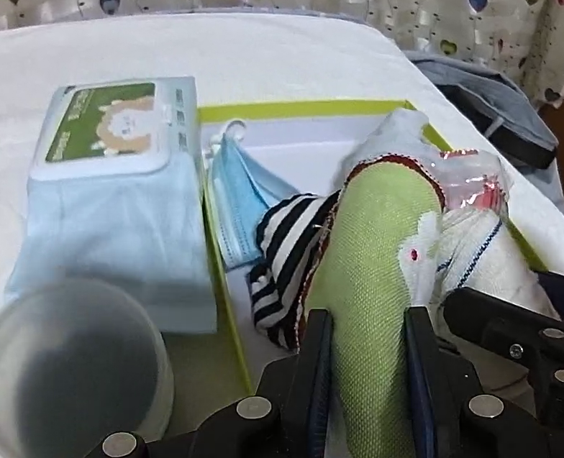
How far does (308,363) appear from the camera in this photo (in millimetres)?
96

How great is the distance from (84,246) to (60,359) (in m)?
0.05

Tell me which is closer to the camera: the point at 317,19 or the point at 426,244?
the point at 426,244

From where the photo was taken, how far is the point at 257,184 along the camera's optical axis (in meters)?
0.22

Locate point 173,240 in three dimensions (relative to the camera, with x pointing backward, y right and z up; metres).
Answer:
(-0.172, -0.043, -0.005)

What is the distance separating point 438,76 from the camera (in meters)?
0.65

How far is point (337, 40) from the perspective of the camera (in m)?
0.45

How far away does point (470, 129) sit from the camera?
353mm

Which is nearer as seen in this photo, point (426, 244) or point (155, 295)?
point (426, 244)

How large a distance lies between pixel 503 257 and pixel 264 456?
12.4 centimetres

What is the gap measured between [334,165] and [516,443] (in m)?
0.24

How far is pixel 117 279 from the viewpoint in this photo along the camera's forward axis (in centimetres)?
16.5

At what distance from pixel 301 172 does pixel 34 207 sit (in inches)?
6.62

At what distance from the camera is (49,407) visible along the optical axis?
117mm

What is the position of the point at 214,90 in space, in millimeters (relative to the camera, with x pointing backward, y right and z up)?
(-349, -58, 112)

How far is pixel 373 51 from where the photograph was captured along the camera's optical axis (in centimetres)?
44.3

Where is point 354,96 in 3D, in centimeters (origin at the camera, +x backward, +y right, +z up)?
(-36.5, 6.0, 11.4)

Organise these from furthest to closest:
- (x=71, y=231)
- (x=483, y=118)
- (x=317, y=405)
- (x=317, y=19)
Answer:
1. (x=483, y=118)
2. (x=317, y=19)
3. (x=71, y=231)
4. (x=317, y=405)

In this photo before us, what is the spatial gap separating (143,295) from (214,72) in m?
0.26

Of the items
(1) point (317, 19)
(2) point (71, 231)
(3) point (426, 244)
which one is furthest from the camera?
(1) point (317, 19)

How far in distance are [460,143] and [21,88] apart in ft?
1.26

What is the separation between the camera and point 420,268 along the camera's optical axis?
4.99 inches

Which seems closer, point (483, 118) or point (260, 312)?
point (260, 312)
